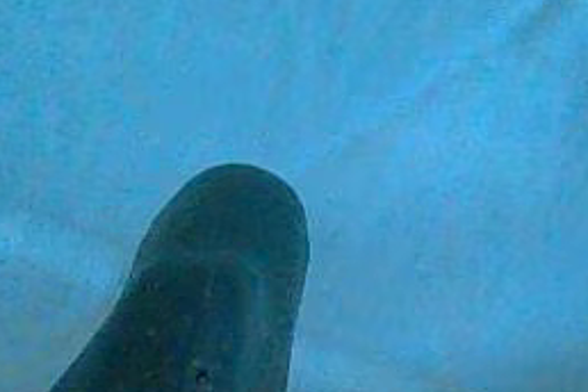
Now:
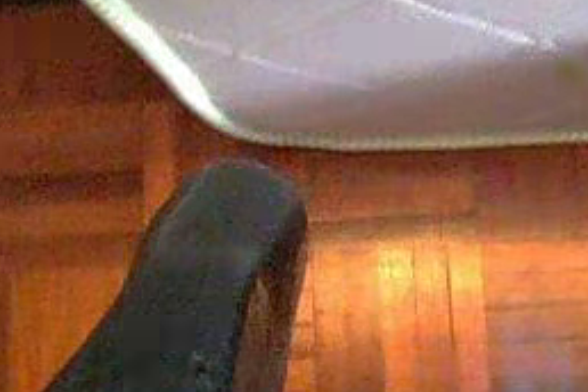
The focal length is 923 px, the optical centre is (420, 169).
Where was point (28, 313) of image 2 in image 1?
out of view
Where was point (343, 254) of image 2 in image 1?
out of view
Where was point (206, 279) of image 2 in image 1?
on the gripper
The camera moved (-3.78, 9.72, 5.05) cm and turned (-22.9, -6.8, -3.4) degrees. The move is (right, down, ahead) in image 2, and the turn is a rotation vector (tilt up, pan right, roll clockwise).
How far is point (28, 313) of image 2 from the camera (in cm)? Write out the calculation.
Same point in image 1: out of view, so can't triangulate
Depth ≈ 68.5 cm
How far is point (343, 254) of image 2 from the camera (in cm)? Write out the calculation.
Same point in image 1: out of view, so can't triangulate
Depth ≈ 68.1 cm
